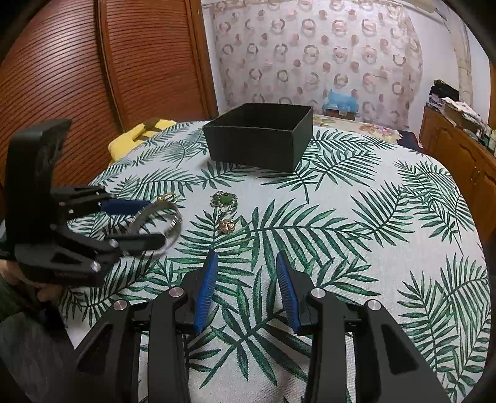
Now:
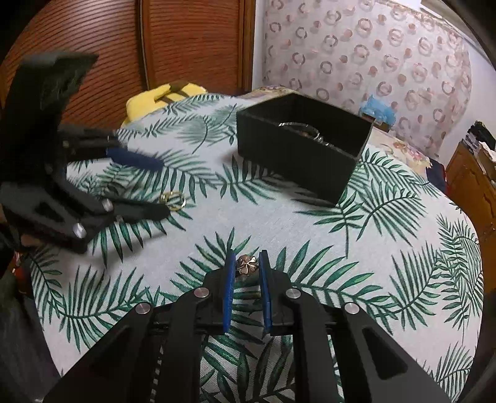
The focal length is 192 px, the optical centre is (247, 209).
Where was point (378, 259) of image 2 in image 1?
[337, 200]
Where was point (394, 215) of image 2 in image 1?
[347, 169]
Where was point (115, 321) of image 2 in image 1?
[132, 292]
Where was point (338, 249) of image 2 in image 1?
[299, 200]
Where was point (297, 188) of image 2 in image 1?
[260, 170]
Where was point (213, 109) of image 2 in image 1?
[186, 134]
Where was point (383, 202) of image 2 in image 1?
[336, 163]
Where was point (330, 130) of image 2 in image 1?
[281, 124]
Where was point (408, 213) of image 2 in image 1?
[362, 165]
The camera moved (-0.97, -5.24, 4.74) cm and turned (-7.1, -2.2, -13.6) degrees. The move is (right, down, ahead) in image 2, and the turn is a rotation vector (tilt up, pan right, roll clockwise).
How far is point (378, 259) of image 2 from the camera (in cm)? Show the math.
Same point in image 1: (337, 200)
Lens distortion: too large to triangulate
Depth by eye: about 13.5 cm
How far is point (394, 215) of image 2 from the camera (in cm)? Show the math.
Same point in image 1: (347, 169)
Lens distortion: too large to triangulate
Depth by eye: about 16.6 cm
